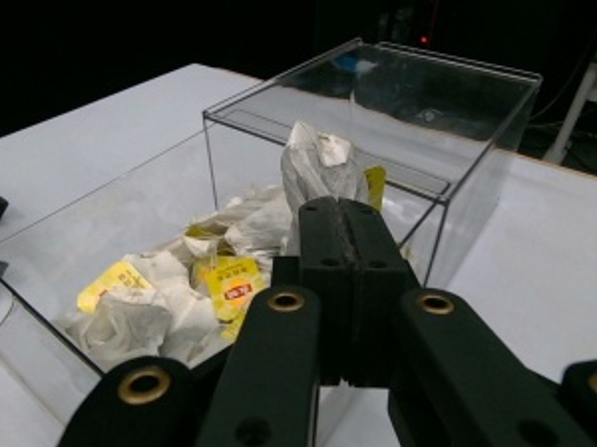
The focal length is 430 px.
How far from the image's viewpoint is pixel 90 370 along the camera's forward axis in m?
0.142

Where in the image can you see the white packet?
[317,167]

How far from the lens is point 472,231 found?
30.1cm

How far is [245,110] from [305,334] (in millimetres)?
233

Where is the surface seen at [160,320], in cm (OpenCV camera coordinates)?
(-6.8, 4.8, 21.2)

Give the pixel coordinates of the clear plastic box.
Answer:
(476,112)

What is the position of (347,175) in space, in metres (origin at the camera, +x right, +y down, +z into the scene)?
(0.017, -0.017, 0.153)

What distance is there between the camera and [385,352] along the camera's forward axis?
0.269 ft

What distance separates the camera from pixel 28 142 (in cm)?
46.2

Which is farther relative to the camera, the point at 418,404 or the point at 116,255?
the point at 116,255

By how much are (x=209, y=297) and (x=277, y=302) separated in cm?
16.5

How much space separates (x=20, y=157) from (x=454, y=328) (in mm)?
488

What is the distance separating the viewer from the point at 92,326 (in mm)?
198

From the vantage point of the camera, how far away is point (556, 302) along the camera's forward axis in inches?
11.31

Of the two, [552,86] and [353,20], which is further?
[552,86]

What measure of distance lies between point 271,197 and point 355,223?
16.7 cm

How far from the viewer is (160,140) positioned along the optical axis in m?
0.469

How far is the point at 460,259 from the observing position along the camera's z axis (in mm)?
301

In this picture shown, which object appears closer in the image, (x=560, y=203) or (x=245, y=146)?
(x=245, y=146)
